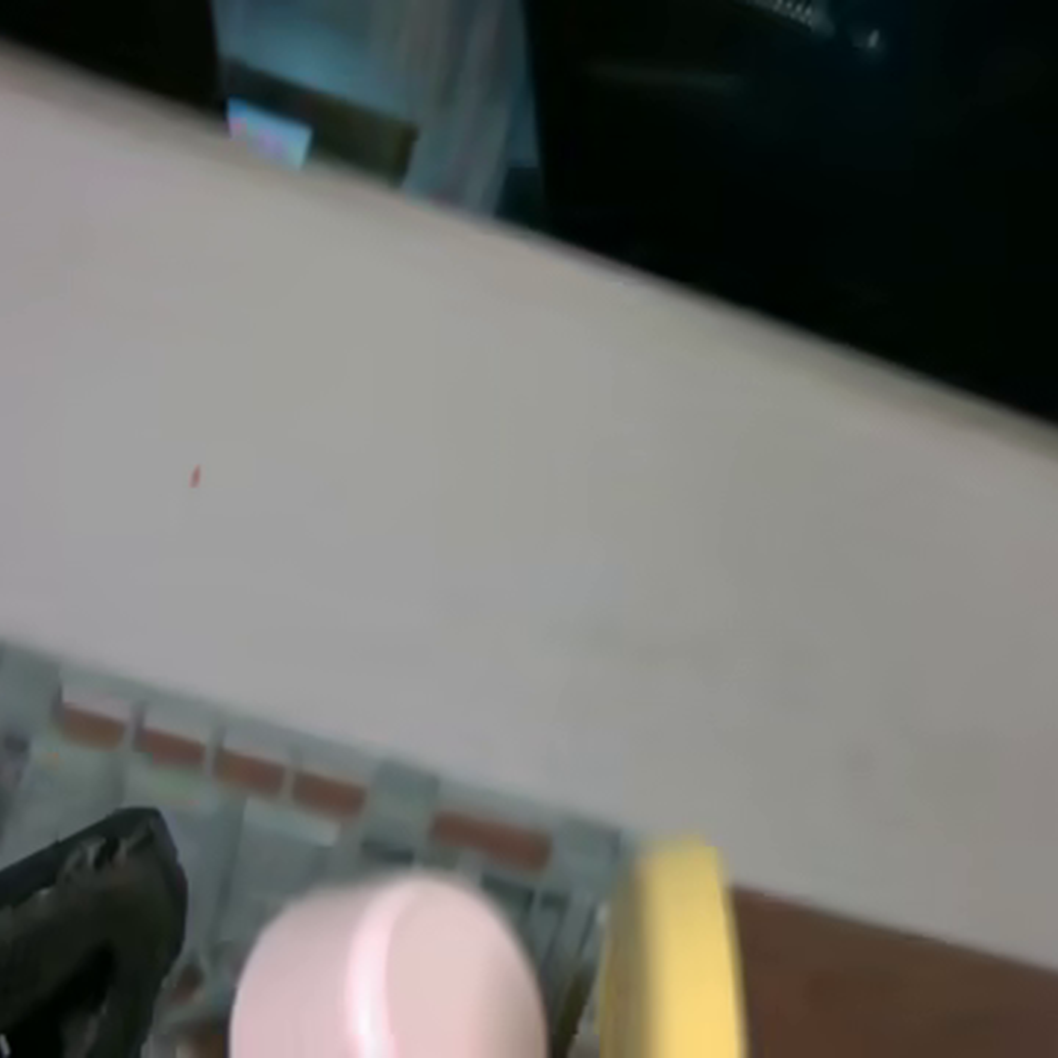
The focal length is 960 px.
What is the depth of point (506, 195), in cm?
59.5
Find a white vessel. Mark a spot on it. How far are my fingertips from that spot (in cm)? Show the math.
Where the fingertips would meet: pixel (620, 868), depth ≈ 9.5 cm
White vessel: pixel (392, 980), depth ≈ 30.8 cm
Forward = object depth − fingertip depth = 30.8 − 9.5 = 21.3 cm
Right of the fingertips ≈ -7.6 cm
Down from the fingertips ≈ 11.2 cm
Distance = √(forward² + right² + down²) = √(21.3² + (-7.6)² + 11.2²) = 25.2 cm
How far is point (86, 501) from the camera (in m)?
0.60
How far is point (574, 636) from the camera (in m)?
0.65
